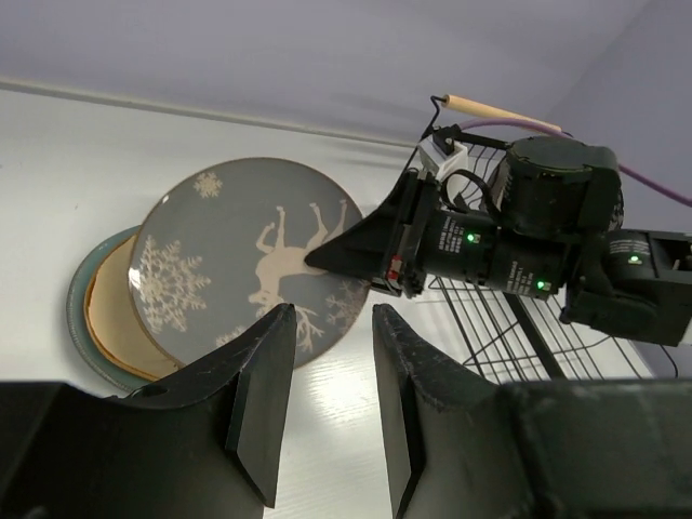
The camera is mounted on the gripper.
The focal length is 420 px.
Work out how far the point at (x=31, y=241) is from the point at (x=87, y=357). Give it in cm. approx. 14.5 centimetres
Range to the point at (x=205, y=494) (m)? approx. 0.066 metres
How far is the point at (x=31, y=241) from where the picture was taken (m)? approx. 0.413 metres
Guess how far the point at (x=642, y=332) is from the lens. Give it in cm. approx. 28.7 centimetres
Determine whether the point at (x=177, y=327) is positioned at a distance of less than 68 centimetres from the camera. yes
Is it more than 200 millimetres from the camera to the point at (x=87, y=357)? yes
